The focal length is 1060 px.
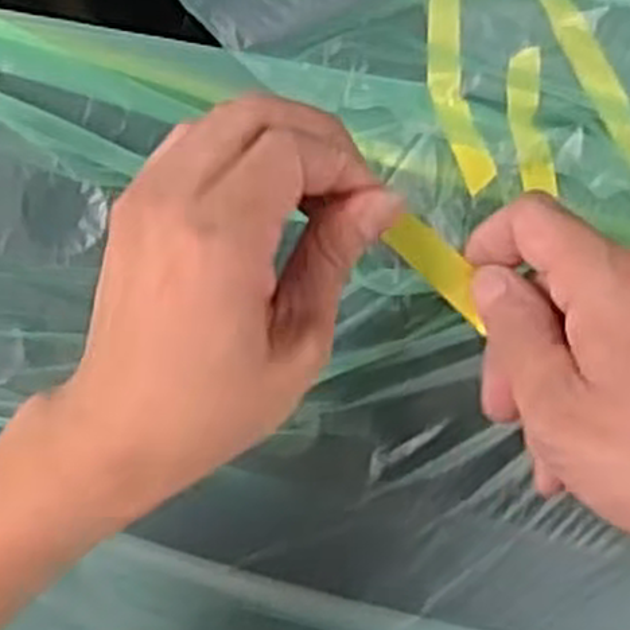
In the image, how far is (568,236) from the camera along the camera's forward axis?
344 millimetres

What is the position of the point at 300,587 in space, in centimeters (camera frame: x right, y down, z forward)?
(-0.7, 12.4, 49.6)

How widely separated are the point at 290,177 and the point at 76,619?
331 mm

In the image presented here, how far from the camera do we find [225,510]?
1.600 ft

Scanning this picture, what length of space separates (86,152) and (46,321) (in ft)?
0.250

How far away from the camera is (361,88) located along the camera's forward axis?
18.62 inches

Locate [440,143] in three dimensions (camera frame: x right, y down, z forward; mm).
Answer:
(57, -78, 485)

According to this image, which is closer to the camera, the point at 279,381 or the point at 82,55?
the point at 279,381

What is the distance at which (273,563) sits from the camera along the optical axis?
49.3 cm

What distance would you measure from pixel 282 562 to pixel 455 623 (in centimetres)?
8.8

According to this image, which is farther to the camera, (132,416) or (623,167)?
(623,167)

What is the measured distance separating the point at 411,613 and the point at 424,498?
5.6 cm

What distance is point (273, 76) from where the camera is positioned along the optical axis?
0.470m

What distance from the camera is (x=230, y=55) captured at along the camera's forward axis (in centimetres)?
46.6

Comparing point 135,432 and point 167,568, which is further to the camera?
point 167,568

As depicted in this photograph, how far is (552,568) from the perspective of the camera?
20.02 inches

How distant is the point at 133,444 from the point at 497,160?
23.6 centimetres

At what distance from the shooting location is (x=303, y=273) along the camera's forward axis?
1.132 feet

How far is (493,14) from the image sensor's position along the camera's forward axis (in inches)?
18.82

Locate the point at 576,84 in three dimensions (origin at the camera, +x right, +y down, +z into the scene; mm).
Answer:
(120, -106, 492)

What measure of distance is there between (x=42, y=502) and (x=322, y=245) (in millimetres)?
121
